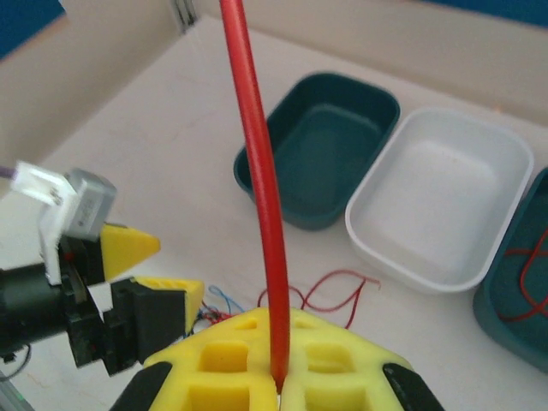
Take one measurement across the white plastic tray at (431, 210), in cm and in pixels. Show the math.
Real span ≈ 16.3 cm
Edges: (371, 168), (505, 229)
Span in the image = √((505 − 371)² + (229 − 168)²) = 147 px
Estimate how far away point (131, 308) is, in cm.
22.5
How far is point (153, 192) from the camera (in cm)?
53.0
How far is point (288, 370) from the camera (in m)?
0.06
